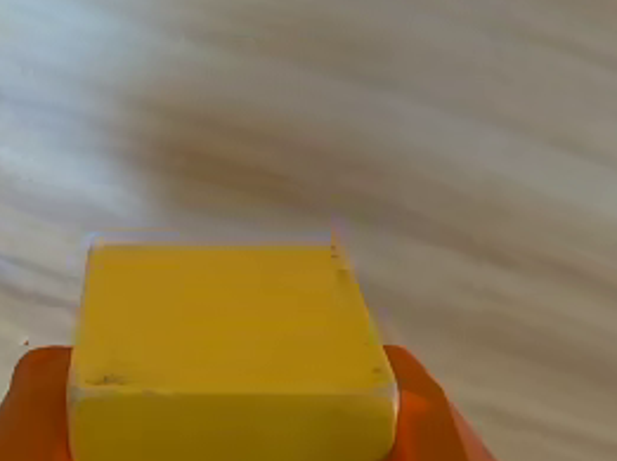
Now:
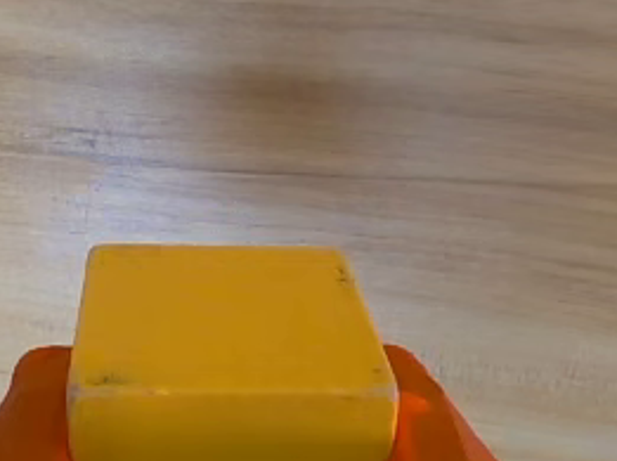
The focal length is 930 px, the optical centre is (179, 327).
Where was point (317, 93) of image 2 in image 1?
hidden
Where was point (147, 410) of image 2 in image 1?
moved
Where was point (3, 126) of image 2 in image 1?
out of view
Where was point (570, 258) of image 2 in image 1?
out of view
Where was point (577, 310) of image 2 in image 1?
out of view
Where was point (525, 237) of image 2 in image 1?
out of view
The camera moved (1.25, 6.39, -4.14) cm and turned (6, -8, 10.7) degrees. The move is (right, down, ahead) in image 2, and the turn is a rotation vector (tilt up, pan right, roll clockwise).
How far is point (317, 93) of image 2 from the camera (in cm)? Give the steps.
Same point in image 1: hidden, so can't triangulate
Estimated depth ≈ 24.3 cm
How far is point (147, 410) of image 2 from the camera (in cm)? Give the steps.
Same point in image 1: it moved, so can't triangulate
Estimated depth ≈ 11.2 cm
